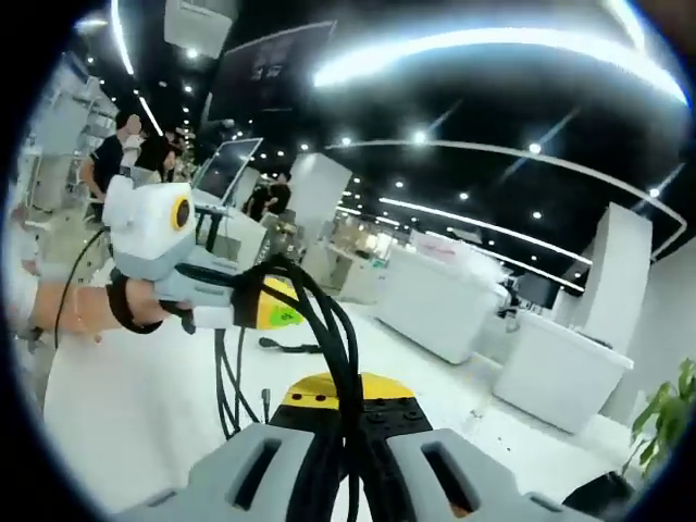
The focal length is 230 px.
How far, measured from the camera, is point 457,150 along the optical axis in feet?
9.991

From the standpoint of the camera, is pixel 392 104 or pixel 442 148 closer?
pixel 392 104

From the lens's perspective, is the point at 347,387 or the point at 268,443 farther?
the point at 347,387

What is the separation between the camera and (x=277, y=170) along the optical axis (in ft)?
16.971

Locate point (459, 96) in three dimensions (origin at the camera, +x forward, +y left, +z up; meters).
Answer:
(1.940, -1.152, 1.888)

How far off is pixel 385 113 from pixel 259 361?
353.1 cm

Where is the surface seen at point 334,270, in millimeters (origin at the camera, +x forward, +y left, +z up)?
(4100, 430, -158)

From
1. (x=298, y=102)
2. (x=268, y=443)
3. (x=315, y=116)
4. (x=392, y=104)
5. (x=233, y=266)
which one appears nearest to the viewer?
(x=268, y=443)

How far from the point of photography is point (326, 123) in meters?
3.764

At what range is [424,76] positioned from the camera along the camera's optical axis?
1.890 metres

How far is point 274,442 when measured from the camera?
0.159ft

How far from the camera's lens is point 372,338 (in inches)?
24.64

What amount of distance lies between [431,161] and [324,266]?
271.0 cm

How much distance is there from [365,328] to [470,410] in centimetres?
39.6

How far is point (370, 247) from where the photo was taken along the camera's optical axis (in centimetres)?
473.8

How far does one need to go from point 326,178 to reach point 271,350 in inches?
205.89

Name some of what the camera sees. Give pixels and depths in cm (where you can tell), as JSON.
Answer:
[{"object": "cable", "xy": [333, 326]}, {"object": "desk", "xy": [131, 424]}, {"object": "small dark strap", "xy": [291, 346], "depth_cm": 41.9}, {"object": "strap stand white bins", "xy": [435, 305], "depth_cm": 67.3}]

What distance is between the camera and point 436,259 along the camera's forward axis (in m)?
0.733
